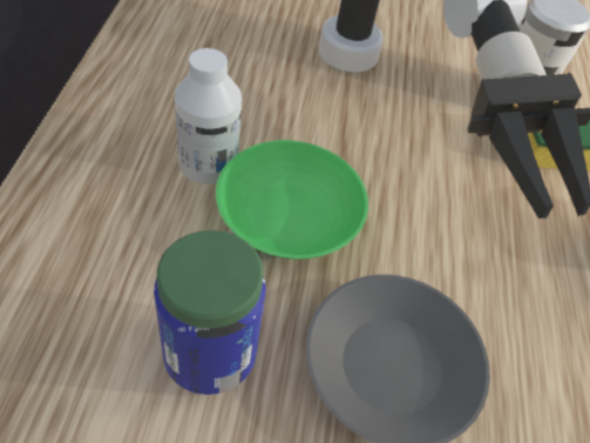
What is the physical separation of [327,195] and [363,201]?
0.136 feet

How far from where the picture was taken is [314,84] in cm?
65.6

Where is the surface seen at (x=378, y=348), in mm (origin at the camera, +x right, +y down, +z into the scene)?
(66, 100, 460)

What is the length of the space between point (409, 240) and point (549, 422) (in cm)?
18.9

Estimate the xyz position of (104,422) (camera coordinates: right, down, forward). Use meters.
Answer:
(-0.131, 0.138, 0.407)

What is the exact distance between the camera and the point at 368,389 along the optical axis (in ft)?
1.439

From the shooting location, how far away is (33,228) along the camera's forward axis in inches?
19.55

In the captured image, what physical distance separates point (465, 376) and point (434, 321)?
0.050 m

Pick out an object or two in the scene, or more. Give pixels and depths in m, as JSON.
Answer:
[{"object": "plate", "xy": [398, 362], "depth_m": 0.455}, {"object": "jar", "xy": [209, 310], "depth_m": 0.339}, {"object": "bottle", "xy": [207, 116], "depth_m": 0.484}, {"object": "bowl", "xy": [292, 199], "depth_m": 0.544}]

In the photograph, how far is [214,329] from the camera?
35.0 cm

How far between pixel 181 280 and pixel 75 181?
0.235 m

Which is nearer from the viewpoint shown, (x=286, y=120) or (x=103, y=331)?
(x=103, y=331)

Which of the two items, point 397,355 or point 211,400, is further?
point 397,355

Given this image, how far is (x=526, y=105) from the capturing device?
0.477 metres

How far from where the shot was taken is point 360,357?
0.454 m

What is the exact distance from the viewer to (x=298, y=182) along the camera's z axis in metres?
0.556

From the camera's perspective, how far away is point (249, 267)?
361mm

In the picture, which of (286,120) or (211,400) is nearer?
(211,400)
